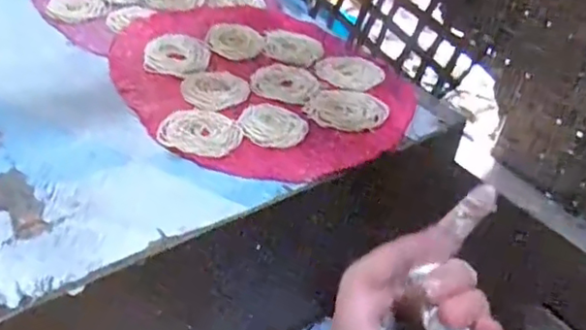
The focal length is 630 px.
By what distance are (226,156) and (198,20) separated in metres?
0.270

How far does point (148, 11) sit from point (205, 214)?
372 millimetres

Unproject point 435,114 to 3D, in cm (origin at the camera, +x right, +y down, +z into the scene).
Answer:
(16.2, -5.8, 71.7)

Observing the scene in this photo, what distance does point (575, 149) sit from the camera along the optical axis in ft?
2.704

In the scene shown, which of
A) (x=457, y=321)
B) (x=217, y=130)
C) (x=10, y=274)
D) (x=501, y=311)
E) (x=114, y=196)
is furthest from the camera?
(x=501, y=311)

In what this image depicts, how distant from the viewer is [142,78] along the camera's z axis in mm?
708

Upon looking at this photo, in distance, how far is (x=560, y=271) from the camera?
0.702m

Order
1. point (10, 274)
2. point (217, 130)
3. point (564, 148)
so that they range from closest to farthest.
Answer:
point (10, 274), point (217, 130), point (564, 148)

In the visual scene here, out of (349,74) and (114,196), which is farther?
(349,74)

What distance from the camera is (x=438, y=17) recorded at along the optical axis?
877 millimetres

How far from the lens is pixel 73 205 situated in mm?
544

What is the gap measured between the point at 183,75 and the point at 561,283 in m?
0.487

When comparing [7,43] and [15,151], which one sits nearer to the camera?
[15,151]

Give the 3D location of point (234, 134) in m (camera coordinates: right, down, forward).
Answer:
(-0.060, -0.031, 0.646)

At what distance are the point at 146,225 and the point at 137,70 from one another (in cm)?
25.3

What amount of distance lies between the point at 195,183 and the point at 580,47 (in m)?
0.513

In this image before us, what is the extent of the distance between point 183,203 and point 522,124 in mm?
536

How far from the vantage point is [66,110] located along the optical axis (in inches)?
25.39

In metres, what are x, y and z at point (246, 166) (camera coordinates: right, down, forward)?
(-0.045, 0.001, 0.613)

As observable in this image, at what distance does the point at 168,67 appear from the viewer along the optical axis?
28.76 inches

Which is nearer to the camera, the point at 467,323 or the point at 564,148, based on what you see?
the point at 467,323

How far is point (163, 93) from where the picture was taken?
0.685 m

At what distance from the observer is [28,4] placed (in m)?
0.816
